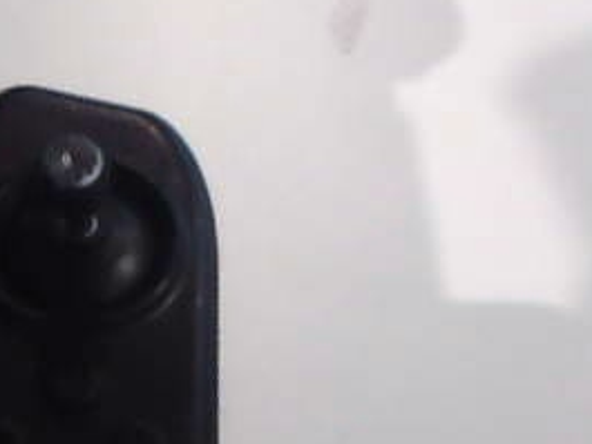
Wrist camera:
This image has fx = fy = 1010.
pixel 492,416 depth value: 18 cm.
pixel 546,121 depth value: 22 cm.
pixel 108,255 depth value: 14 cm.
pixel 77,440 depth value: 13 cm.
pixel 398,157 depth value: 21 cm.
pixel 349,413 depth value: 18 cm.
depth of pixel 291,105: 21 cm.
